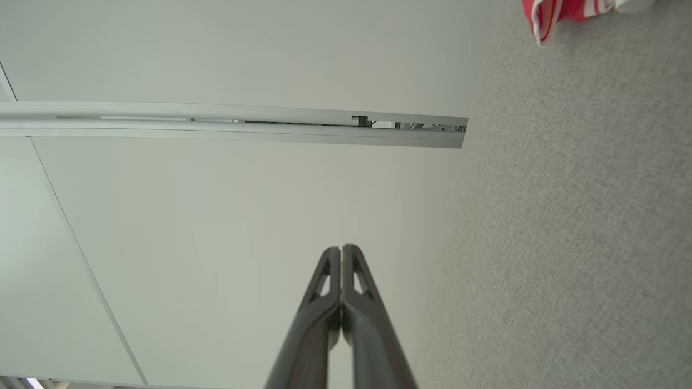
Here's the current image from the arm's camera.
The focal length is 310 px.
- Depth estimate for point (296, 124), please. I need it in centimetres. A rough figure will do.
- 71 cm.
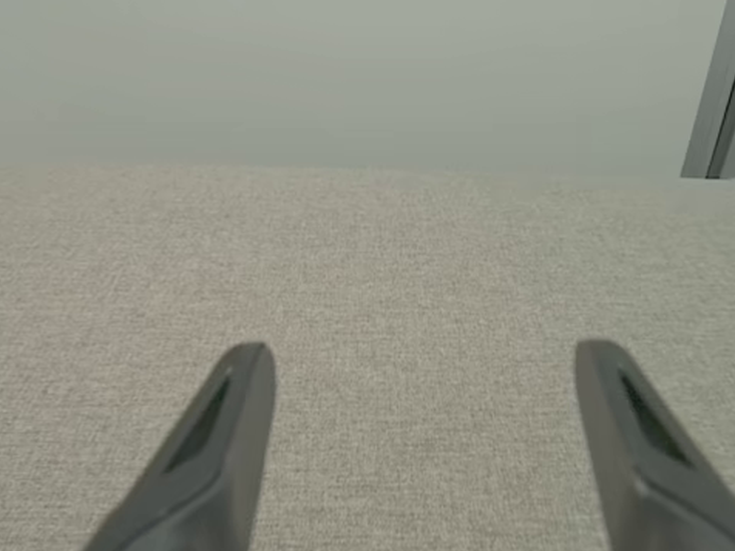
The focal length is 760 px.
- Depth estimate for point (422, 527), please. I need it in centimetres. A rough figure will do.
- 23 cm.
